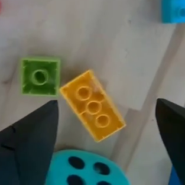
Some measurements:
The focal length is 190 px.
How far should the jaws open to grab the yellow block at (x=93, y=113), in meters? ~0.032 meters.
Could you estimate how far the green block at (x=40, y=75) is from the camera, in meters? ~0.160 meters.
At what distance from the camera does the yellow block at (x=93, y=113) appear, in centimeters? ~16.9 centimeters.
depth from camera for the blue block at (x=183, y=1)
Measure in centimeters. ~15.7 centimeters.
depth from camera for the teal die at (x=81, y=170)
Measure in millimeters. ~169 millimeters.
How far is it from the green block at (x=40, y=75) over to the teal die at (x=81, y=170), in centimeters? ~9.0 centimeters.
